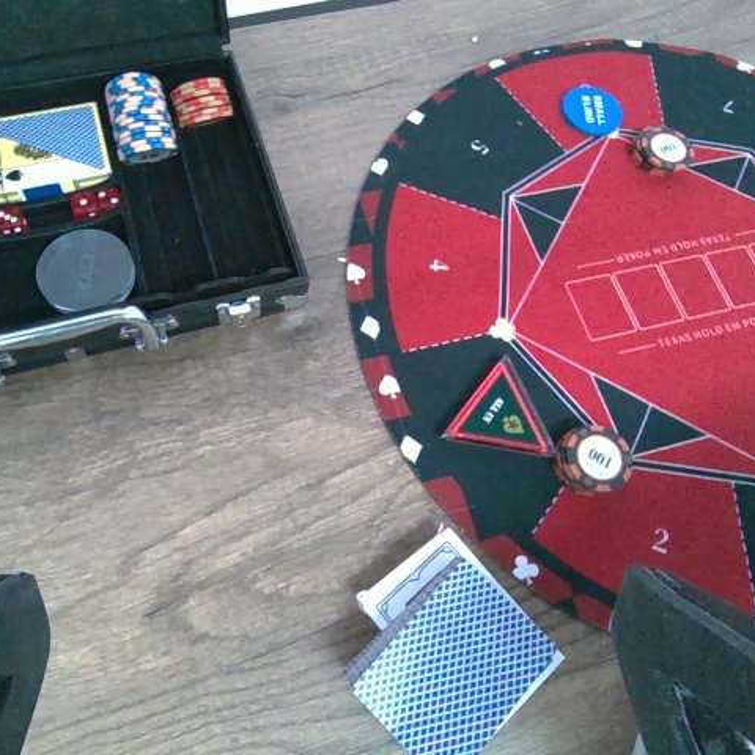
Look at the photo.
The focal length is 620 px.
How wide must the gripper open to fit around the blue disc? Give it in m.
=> about 0.048 m
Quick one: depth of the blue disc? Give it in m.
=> about 0.485 m
